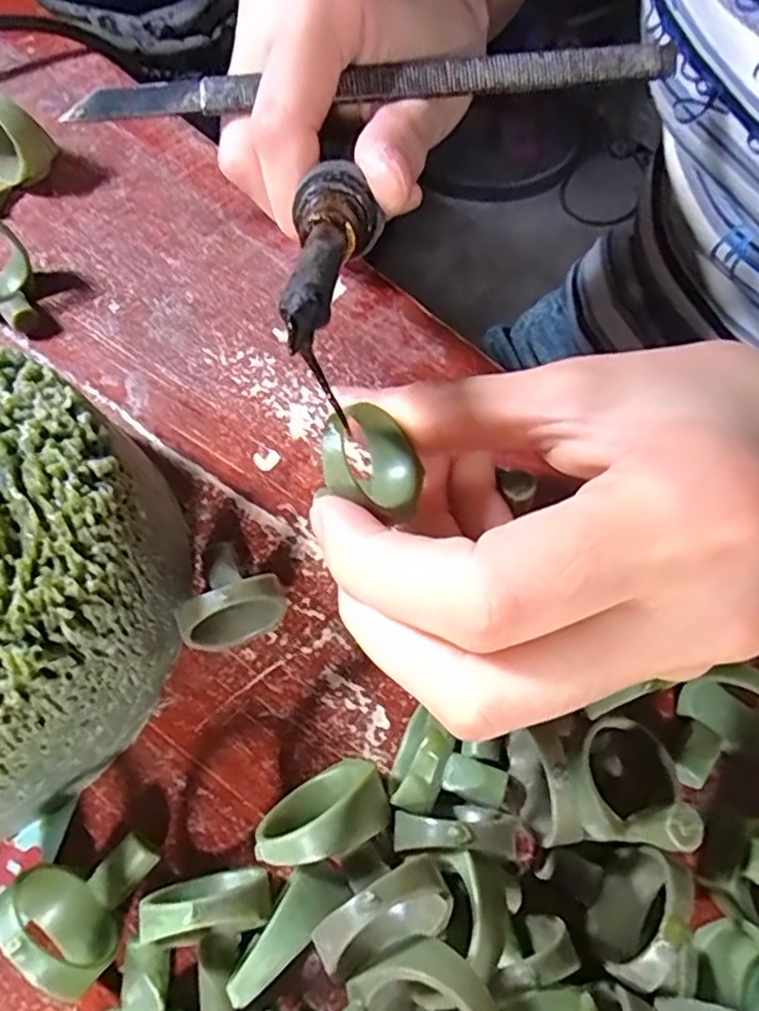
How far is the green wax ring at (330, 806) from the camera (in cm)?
13.1
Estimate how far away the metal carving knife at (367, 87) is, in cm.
17.7
